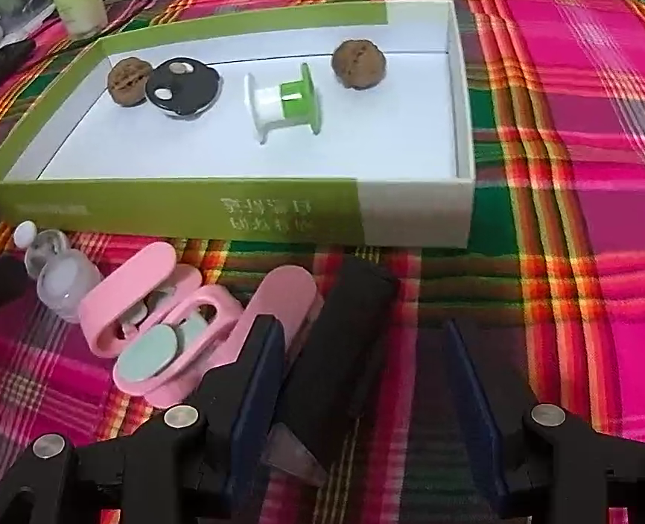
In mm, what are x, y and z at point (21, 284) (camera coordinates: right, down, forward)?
(-123, 12, 158)

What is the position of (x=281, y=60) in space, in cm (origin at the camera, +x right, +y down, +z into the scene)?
(-2.7, -12.4, 26.4)

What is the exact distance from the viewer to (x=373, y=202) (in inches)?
5.90

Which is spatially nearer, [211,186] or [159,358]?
[159,358]

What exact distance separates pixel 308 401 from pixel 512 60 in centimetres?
22.3

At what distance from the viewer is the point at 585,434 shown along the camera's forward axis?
6.9 cm

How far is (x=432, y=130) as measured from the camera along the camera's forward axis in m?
0.203

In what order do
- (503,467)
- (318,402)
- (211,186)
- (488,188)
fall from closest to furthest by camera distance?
1. (503,467)
2. (318,402)
3. (211,186)
4. (488,188)

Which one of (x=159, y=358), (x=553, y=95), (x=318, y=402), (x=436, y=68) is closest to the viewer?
(x=318, y=402)

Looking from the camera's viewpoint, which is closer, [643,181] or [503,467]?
[503,467]

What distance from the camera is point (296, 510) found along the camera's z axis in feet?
0.396

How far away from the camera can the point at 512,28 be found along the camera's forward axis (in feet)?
0.838

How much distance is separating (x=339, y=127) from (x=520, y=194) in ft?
0.304

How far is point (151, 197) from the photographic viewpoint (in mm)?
168

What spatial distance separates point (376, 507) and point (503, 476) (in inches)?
2.39

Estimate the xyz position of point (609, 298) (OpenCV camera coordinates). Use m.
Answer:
(0.100, 0.015, 0.139)

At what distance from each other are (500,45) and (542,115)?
0.247 feet

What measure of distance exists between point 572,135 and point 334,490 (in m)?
0.184

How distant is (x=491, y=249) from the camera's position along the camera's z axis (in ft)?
0.527

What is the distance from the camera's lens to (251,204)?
161mm

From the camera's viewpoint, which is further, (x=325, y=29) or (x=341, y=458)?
(x=325, y=29)

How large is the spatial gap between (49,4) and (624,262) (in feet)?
2.522

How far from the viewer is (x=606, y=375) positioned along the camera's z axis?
0.406 ft
